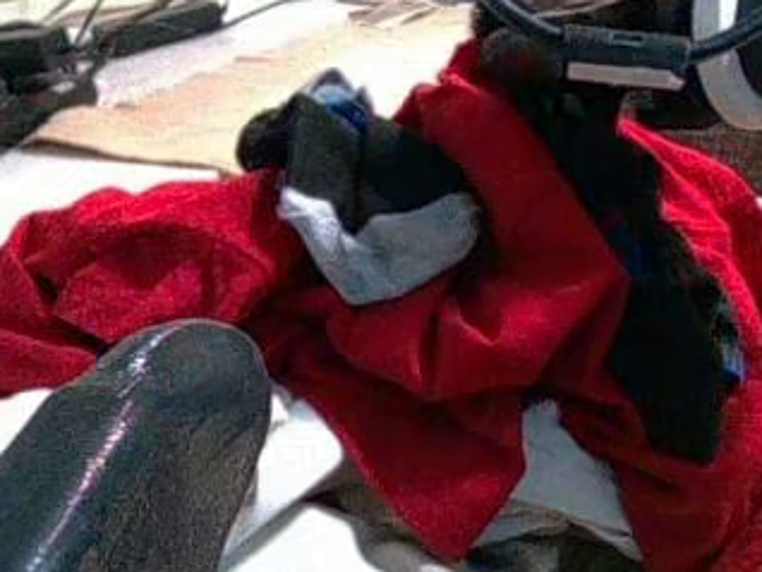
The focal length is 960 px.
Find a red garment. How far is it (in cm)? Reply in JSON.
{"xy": [422, 379], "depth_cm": 30.8}
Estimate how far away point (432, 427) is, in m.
0.32
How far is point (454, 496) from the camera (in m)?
0.30
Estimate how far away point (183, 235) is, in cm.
33.8
